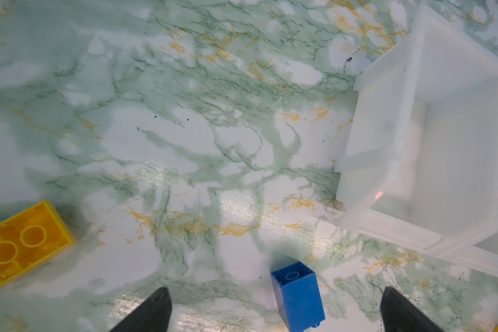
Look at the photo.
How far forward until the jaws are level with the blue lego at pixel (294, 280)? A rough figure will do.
6 centimeters or so.
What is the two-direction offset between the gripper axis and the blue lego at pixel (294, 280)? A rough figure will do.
Go 2 centimeters right and 7 centimeters down.
